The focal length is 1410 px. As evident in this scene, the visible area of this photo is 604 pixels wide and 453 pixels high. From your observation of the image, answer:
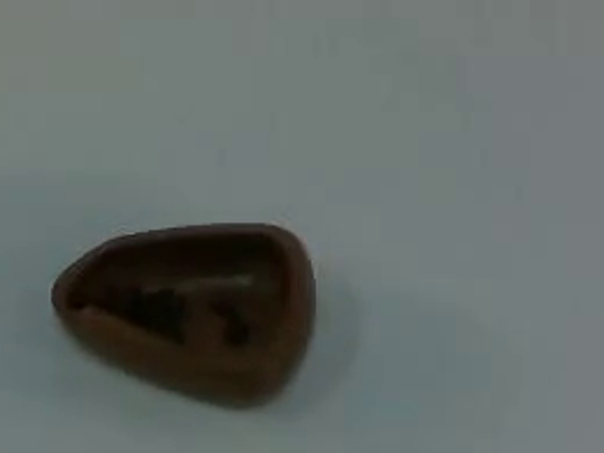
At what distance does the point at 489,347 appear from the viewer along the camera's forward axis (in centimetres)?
51.4

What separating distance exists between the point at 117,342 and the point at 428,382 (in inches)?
4.34

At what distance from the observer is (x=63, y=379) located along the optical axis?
49.7cm

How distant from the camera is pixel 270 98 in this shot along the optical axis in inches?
24.21

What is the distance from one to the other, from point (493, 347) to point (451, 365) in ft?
0.058

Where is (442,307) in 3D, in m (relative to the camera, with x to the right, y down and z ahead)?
(0.051, 0.030, 0.527)

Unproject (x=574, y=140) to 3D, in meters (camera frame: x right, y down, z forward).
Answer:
(0.109, -0.033, 0.597)

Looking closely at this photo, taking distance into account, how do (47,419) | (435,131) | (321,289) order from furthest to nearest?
(435,131) > (321,289) > (47,419)

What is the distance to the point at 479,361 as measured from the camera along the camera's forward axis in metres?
0.509

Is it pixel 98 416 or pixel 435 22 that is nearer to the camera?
pixel 98 416

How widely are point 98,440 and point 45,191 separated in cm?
13.1

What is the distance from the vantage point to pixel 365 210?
1.853ft

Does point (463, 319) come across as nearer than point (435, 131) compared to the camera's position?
Yes

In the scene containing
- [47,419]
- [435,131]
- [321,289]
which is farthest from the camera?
[435,131]

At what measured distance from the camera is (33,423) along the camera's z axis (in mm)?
482

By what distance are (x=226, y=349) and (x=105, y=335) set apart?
1.69 inches

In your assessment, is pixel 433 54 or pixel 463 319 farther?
pixel 433 54

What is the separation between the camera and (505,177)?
580mm

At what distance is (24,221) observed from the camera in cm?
55.6

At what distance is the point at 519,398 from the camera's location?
0.497m

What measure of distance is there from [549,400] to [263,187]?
148 mm

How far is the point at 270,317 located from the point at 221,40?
0.594 feet

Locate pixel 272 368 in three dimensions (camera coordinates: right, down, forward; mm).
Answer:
(-9, 48, 477)
